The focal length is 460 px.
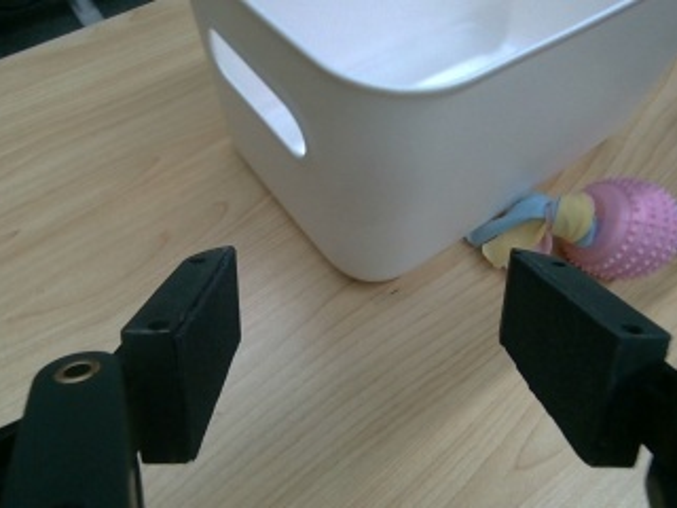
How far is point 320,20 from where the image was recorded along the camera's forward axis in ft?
1.030

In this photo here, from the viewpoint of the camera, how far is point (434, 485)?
0.217 meters

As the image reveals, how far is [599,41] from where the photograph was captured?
0.175m

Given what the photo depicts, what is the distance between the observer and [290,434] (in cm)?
22.7

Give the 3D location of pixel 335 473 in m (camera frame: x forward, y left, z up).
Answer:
(0.219, 0.002, -0.105)

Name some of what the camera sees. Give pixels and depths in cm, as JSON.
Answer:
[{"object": "toy", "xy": [623, 225], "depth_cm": 23.4}]

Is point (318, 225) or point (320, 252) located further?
point (320, 252)

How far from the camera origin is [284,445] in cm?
22.4

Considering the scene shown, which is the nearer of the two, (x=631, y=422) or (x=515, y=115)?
(x=631, y=422)

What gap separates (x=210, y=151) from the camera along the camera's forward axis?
1.043 ft

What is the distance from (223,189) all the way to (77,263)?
0.099 m

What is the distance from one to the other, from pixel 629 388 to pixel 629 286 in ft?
0.797

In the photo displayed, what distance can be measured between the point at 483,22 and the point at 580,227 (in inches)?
8.85

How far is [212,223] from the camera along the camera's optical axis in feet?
0.944

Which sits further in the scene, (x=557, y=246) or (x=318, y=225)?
(x=557, y=246)

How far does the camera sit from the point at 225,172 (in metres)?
0.308

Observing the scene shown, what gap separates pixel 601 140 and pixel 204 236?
0.268m

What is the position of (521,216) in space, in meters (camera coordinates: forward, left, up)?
(0.258, -0.102, 0.021)
